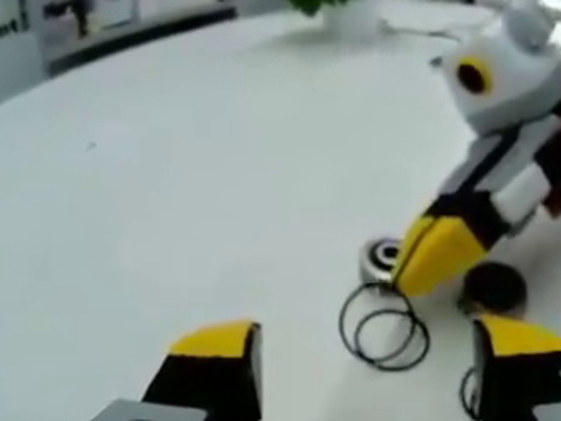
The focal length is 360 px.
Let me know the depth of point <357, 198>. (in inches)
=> Estimated at 12.2 in.
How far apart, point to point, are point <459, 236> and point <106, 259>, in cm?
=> approx 26.4 cm
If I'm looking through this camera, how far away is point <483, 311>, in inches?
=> It's 7.3 in away.
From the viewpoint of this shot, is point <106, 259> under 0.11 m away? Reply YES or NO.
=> NO
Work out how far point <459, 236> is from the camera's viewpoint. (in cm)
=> About 16.8 cm from the camera.
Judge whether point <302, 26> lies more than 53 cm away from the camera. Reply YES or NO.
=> YES
